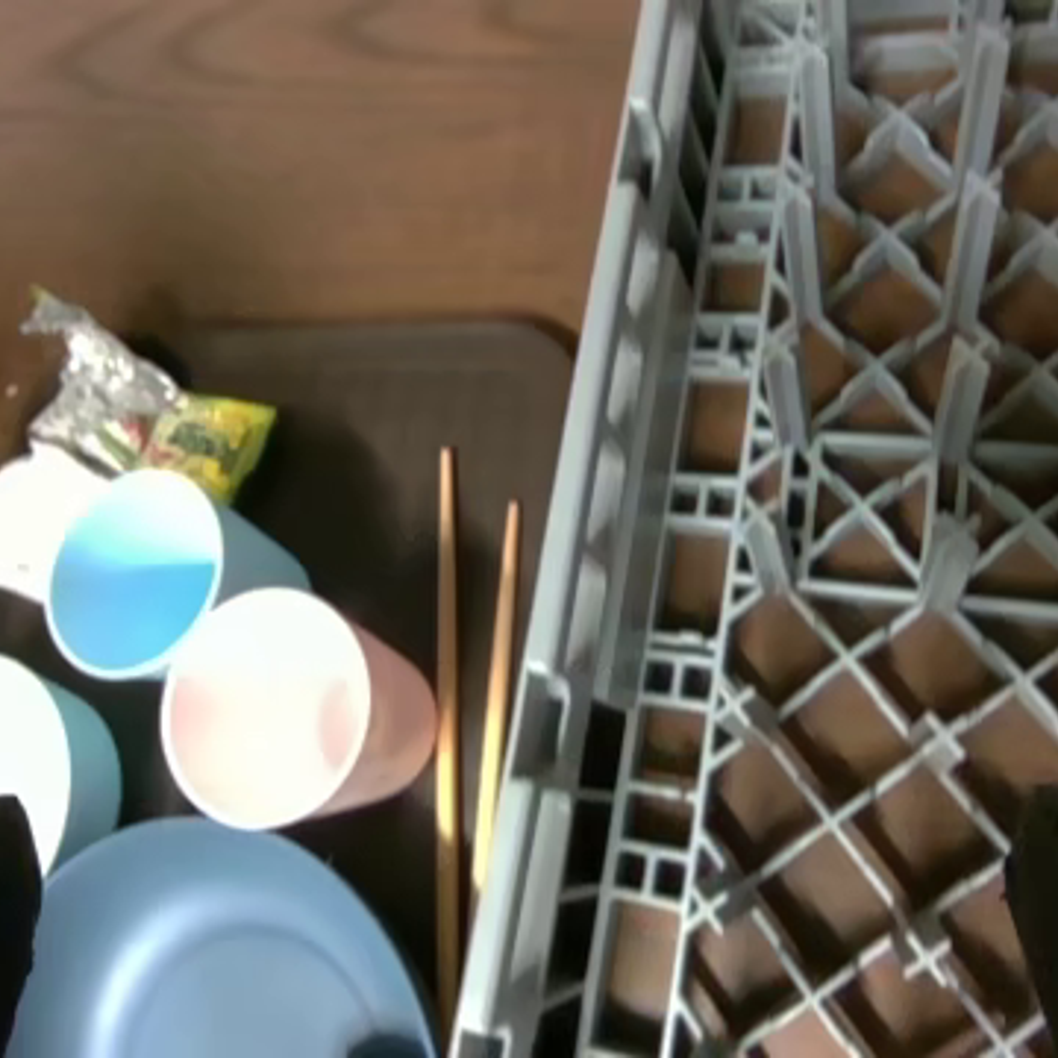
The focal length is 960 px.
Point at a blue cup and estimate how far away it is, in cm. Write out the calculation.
Pixel: (160, 553)
Opposite edges: (51, 630), (240, 517)
Apparent span = √((240 - 51)² + (630 - 517)²) = 220 px
True span ≈ 8.1 cm
Distance = focal length × true span / apparent span = 960 × 8.1 / 220 = 35.3 cm
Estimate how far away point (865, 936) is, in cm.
30.8
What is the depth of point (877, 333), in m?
0.362
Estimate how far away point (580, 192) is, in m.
0.434
